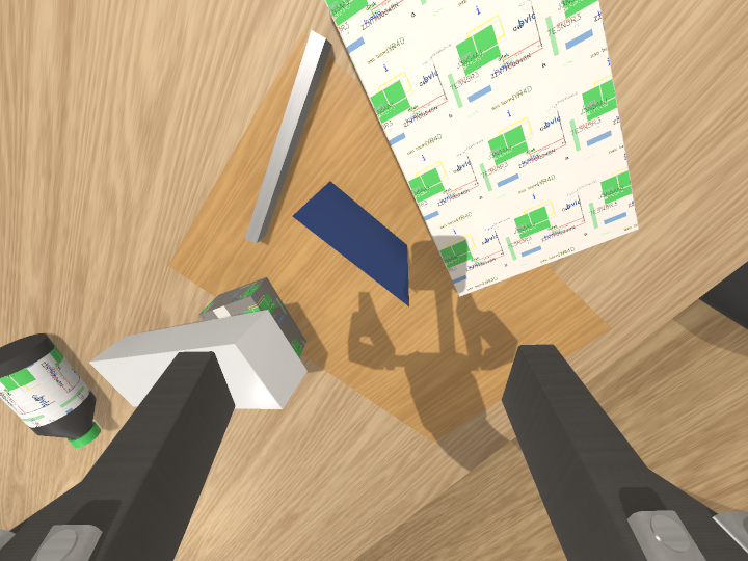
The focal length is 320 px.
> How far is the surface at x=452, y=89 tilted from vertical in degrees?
90
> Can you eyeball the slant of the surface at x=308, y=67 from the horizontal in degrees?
0
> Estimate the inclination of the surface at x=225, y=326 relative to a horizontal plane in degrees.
90
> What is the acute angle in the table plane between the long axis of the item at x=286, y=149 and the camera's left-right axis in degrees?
64
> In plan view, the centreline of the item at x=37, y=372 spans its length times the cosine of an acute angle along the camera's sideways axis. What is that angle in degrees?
79
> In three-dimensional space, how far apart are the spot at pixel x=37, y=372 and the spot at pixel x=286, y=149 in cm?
38
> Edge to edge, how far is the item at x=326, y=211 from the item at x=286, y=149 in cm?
3
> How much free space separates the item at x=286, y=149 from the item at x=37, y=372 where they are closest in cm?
29
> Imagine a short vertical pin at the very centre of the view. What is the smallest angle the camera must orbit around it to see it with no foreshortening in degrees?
62
